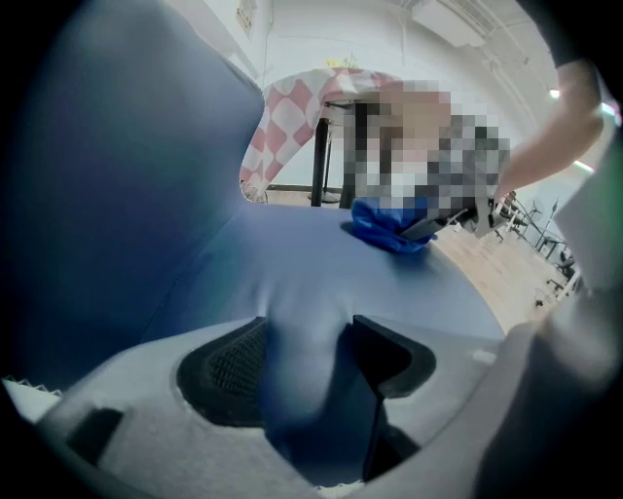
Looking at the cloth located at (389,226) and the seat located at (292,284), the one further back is the cloth.
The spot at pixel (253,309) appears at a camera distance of 12 centimetres.
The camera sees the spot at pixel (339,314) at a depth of 12 centimetres.
